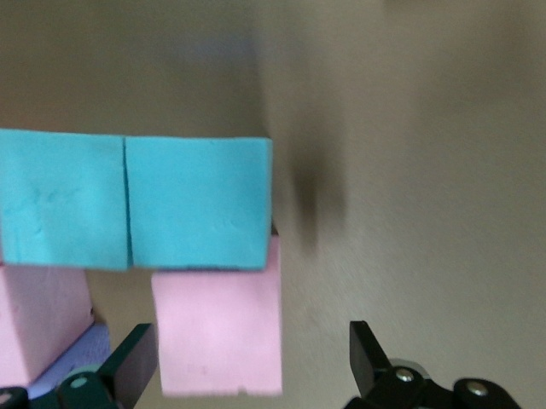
Which way is the pink cube at <218, 328> from the fingertips, left or right, and how far? No need to be exact.
Answer: left: 16 mm
